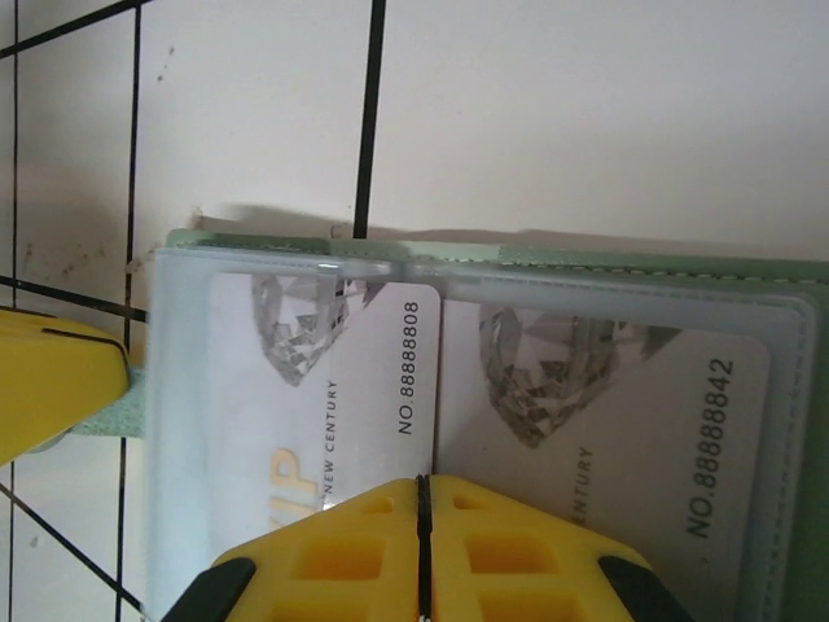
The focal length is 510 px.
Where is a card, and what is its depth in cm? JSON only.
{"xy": [617, 426], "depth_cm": 7.4}
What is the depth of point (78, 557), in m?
0.20
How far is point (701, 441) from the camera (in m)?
0.07
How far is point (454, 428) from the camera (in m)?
0.09
